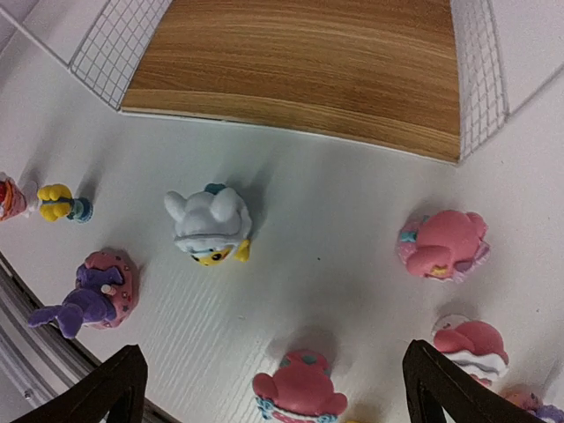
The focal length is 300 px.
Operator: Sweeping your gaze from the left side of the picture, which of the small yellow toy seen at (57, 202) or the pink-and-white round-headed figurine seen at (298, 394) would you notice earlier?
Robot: the small yellow toy
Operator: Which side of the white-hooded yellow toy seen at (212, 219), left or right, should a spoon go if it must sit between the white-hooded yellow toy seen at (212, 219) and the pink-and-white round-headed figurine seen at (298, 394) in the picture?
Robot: right
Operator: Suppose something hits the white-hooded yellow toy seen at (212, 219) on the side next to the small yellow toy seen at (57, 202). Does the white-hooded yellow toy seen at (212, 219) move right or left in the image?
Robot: right
